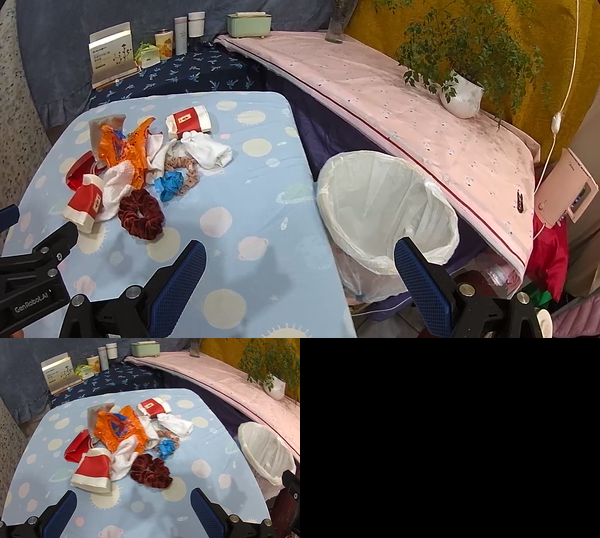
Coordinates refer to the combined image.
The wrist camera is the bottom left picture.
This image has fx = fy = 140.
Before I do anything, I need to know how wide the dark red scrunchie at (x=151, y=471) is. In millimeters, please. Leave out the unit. 85
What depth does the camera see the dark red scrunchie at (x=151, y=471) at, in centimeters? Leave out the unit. 27.2
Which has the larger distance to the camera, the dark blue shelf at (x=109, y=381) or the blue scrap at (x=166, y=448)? dark blue shelf
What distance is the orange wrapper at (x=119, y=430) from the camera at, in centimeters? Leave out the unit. 31.4
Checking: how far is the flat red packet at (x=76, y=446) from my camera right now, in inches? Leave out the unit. 11.8
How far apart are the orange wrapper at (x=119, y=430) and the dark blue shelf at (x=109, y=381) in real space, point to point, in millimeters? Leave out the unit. 582
